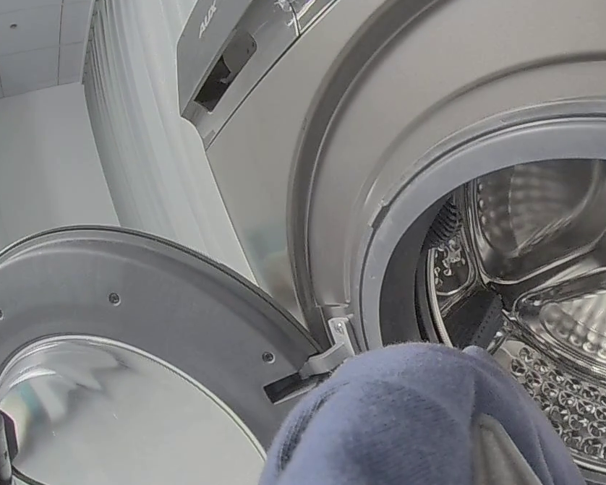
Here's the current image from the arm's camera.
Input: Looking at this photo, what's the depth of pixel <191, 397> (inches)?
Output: Approximately 12.1 in
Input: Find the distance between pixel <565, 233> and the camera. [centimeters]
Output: Approximately 38.4 cm
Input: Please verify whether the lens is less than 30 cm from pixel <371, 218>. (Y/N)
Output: Y
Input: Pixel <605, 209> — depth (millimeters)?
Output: Approximately 324 mm
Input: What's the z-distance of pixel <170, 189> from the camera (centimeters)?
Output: Approximately 217.8 cm
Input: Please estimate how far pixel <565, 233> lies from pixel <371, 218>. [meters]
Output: Approximately 0.321 m
